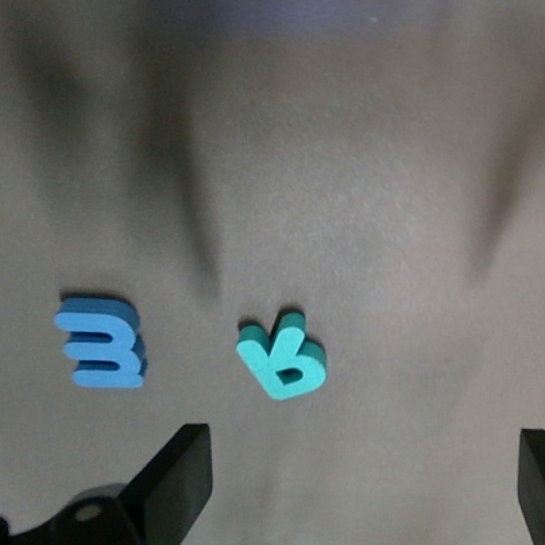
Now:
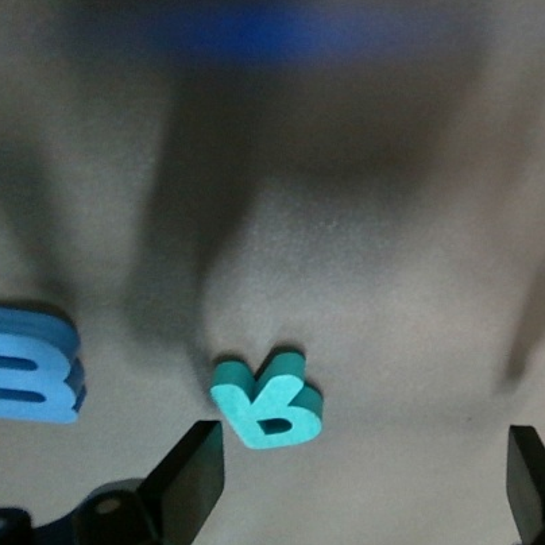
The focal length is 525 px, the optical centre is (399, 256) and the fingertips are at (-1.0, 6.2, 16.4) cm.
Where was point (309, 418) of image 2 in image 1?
[315, 366]
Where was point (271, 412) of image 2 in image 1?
[285, 362]
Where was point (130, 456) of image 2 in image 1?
[182, 413]
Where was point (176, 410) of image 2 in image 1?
[213, 368]
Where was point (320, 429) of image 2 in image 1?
[325, 375]
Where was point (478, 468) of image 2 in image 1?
[467, 410]
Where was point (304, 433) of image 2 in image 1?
[313, 380]
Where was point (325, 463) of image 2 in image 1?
[338, 412]
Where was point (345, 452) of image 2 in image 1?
[350, 395]
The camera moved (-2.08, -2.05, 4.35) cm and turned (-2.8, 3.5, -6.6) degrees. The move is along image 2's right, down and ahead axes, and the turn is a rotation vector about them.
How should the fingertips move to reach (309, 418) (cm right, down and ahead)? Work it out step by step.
Match in image 1: (315, 366)
Lens distortion: small
Without the rotation = (315, 366) rotated by (2.8, -3.5, 6.6) degrees = (272, 328)
Disparity in y = 328 - 418 = -90 px
Pixels from centre = 328 - 256 = 72 px
Depth = (focal length × move down - pixels from centre × move ahead) / disparity = (525 × (-2.05) - 72 × 4.35) / (-90) = (-1076.25 - 313.2) / (-90) = -1389.45 / (-90) = 15.4 cm
Right of the camera = (x - centre x) × depth / focal length = (309 - 399) × 15.4 / 525 = -2.6 cm
Down from the camera = (y - centre y) × depth / focal length = (418 - 256) × 15.4 / 525 = 4.8 cm
Offset = (right, down, depth) - fingertips = (-2.6, 4.8, 15.4) - (-1.0, 6.2, 16.4) = (-1.6, -1.4, -1.0) cm
Between the fingers? maybe
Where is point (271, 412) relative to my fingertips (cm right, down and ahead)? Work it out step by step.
Match in image 1: (285, 362)
Lens distortion: small
Without the rotation = (285, 362) rotated by (2.8, -3.5, 6.6) degrees = (242, 321)
Disparity in y = 321 - 412 = -91 px
Pixels from centre = 321 - 256 = 65 px
Depth = (focal length × move down - pixels from centre × move ahead) / disparity = (525 × (-2.05) - 65 × 4.35) / (-91) = (-1076.25 - 282.75) / (-91) = -1359 / (-91) = 14.9 cm
Right of the camera = (x - centre x) × depth / focal length = (271 - 399) × 14.9 / 525 = -3.6 cm
Down from the camera = (y - centre y) × depth / focal length = (412 - 256) × 14.9 / 525 = 4.4 cm
Offset = (right, down, depth) - fingertips = (-3.6, 4.4, 14.9) - (-1.0, 6.2, 16.4) = (-2.6, -1.8, -1.5) cm
Between the fingers? no
